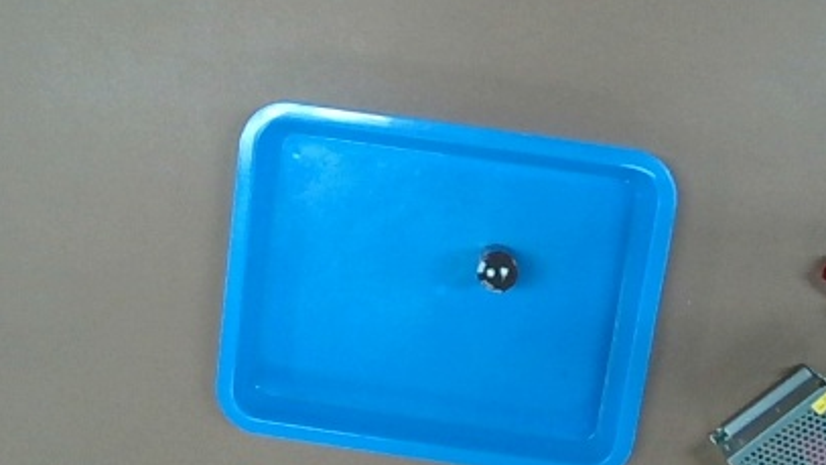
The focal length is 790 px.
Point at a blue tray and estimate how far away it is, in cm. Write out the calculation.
Position in the image: (366, 338)
Opposite edges: (229, 261), (653, 322)
Span in the image = sqrt((653 - 229)**2 + (322 - 261)**2) = 428 px
Real span ~ 33.0 cm
Distance from the camera = focal length * real span / span in the image = 790 * 33.0 / 428 = 60.9 cm
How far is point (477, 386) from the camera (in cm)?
64.3
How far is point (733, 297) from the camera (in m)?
0.630
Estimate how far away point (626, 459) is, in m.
0.620
